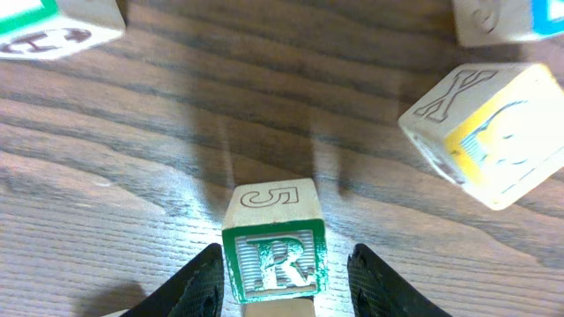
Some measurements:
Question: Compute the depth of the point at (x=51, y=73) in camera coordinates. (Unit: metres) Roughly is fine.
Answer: Estimated at 0.10 metres.

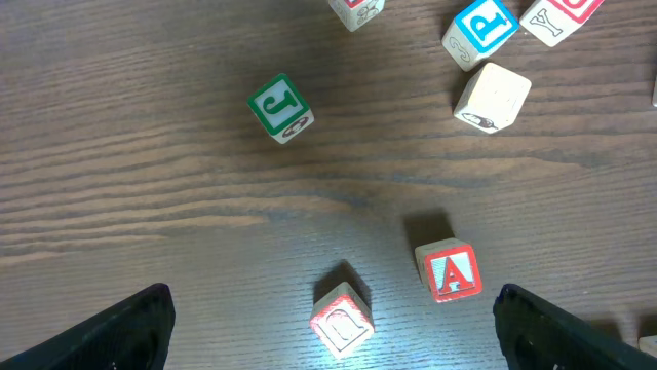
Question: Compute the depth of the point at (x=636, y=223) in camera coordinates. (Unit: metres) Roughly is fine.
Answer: Estimated at 0.22 metres.

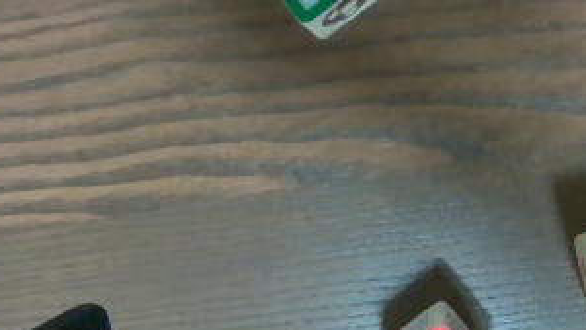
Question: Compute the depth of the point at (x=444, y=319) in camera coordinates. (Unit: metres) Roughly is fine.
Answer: Estimated at 0.21 metres.

